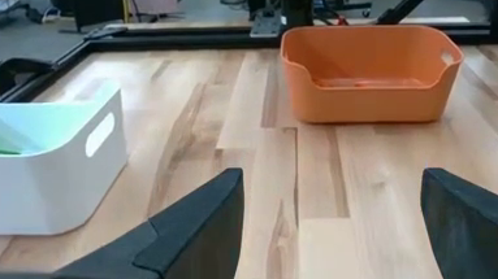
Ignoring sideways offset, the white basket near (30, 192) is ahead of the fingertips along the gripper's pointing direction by 6.9 inches.
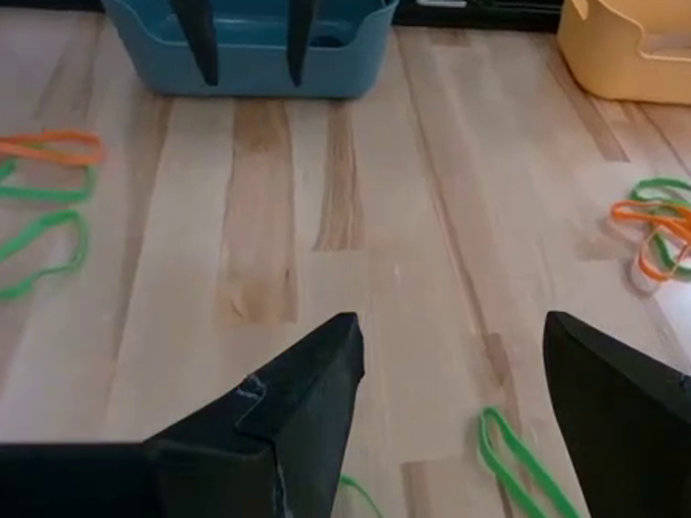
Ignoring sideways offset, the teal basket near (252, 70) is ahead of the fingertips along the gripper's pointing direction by 11.5 inches.
